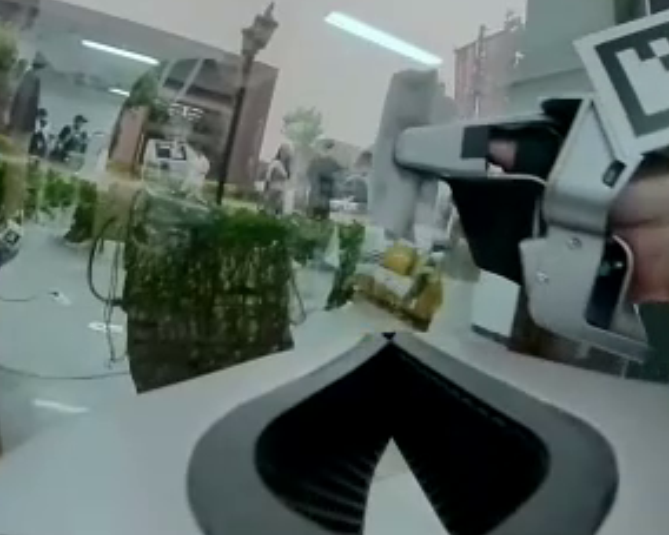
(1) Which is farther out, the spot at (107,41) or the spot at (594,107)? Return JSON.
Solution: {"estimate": "spot at (107,41)"}
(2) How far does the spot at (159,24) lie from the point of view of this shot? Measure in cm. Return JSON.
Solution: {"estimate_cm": 41.1}
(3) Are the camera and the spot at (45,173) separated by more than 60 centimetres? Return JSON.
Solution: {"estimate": false}
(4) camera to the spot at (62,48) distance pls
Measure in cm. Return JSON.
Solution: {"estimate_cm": 38.3}
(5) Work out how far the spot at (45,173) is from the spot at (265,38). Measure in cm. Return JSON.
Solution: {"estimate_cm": 37.3}
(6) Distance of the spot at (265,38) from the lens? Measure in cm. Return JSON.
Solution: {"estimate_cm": 45.1}
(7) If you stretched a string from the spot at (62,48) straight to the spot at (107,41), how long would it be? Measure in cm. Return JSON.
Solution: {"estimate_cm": 7.0}
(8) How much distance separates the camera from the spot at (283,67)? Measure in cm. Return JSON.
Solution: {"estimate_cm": 46.7}
